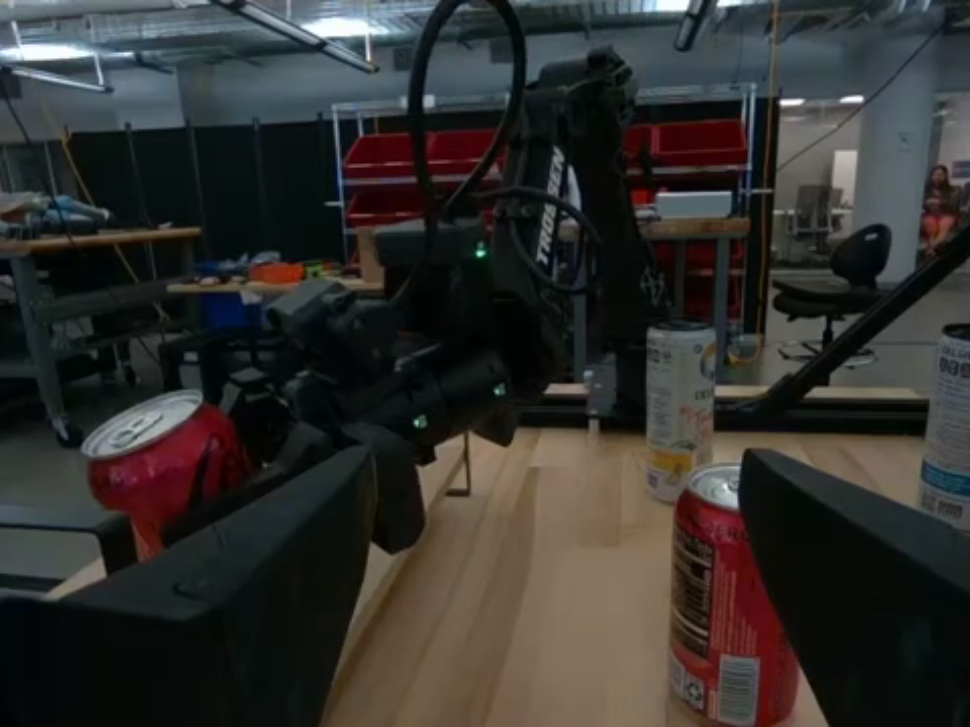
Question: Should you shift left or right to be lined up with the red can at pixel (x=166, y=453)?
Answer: Left.

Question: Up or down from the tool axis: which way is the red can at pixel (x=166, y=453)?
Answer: Down.

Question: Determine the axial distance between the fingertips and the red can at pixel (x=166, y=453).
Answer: 15.7 cm.

